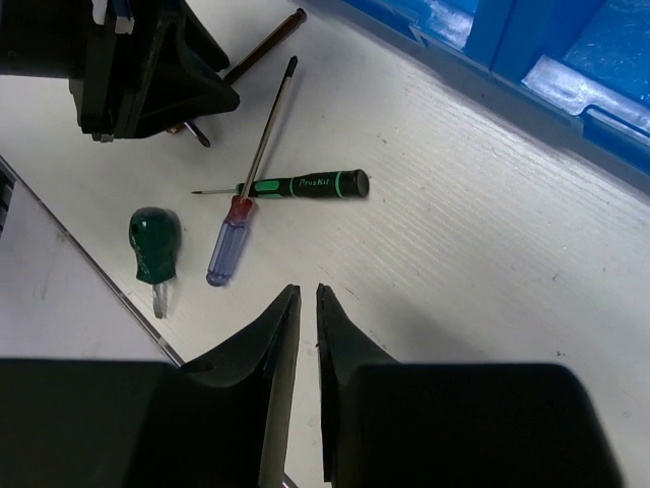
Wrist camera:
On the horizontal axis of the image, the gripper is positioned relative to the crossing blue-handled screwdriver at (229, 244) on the right.
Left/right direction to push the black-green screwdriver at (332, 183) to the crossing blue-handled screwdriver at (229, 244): left.
